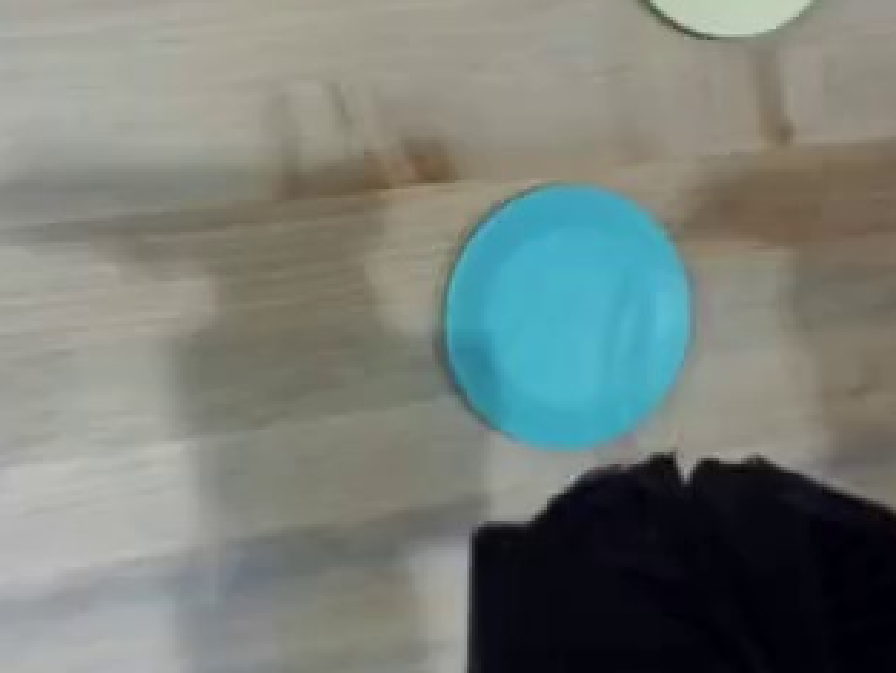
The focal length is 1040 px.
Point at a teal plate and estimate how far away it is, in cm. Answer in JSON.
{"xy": [565, 310], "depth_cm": 46.1}
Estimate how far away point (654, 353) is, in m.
0.47
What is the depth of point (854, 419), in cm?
51.2
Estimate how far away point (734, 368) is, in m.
0.49
